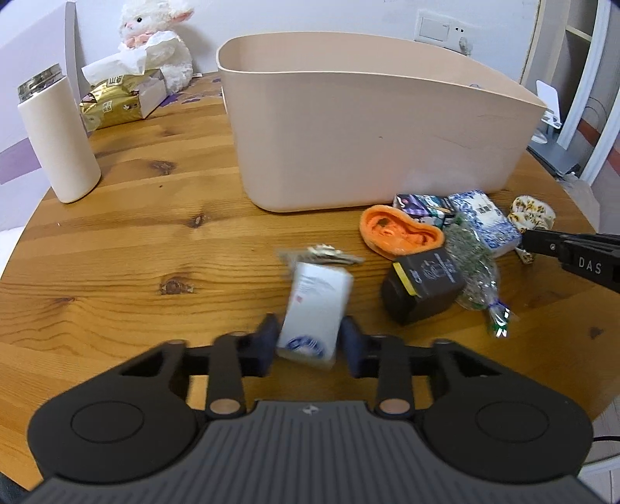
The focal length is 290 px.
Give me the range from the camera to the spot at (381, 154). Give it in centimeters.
18.8

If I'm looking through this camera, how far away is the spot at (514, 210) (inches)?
8.4

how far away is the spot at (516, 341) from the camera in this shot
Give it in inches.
6.4

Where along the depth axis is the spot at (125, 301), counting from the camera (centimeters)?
17.6

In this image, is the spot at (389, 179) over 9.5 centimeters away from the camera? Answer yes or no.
yes

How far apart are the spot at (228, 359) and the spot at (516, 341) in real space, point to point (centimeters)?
19.5

